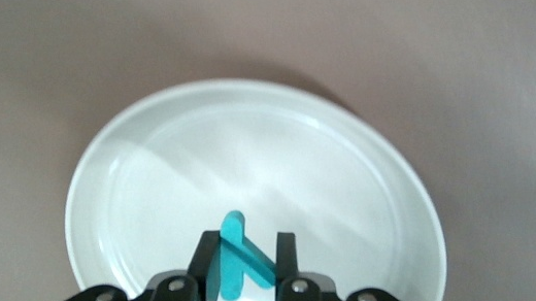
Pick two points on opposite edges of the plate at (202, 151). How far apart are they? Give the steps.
Actual size ≈ 17.8 cm
Edges: (72, 180), (433, 207)
Apparent size = √((433 − 72)² + (207 − 180)²) = 362 px
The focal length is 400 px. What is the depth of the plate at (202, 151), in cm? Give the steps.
Distance = focal length × actual size / apparent size = 400 × 17.8 / 362 = 19.7 cm
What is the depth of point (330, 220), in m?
0.21
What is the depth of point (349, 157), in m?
0.19
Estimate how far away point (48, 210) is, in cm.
24.4
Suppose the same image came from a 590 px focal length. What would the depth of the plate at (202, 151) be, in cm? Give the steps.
Distance = focal length × actual size / apparent size = 590 × 17.8 / 362 = 29.0 cm
